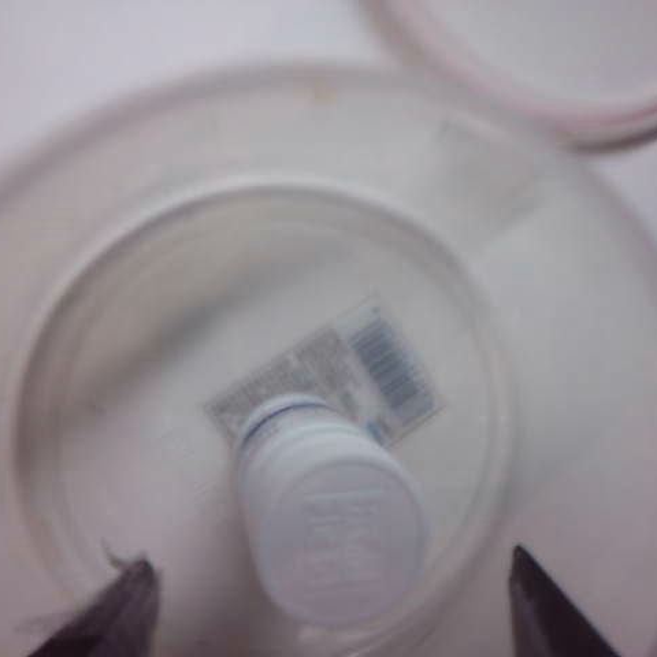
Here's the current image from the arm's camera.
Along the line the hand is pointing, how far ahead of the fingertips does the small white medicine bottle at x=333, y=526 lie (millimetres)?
14 mm
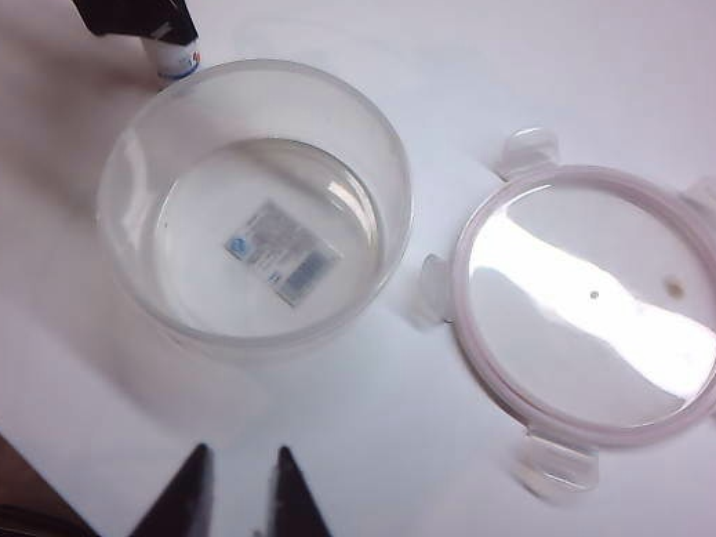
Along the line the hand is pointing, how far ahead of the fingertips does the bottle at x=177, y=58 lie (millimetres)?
314 mm
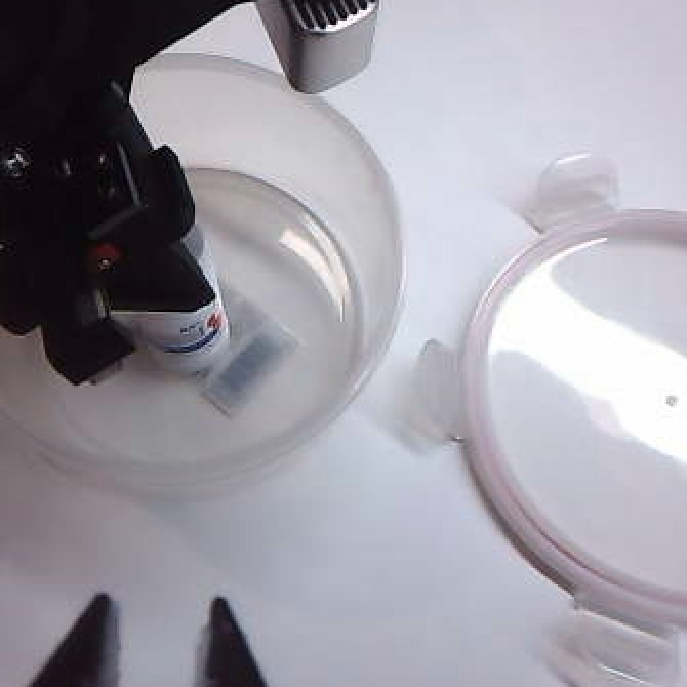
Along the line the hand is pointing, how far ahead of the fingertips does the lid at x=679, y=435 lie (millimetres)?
197 mm
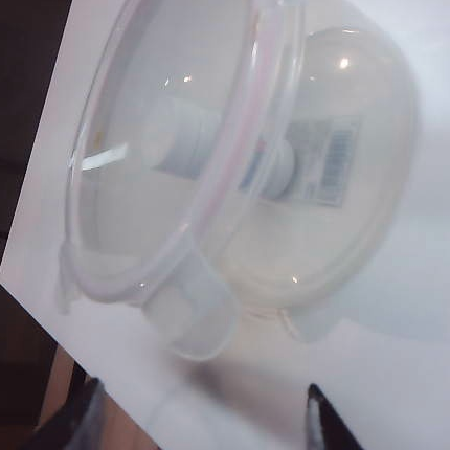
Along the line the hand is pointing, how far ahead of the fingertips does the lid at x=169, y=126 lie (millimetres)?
127 mm
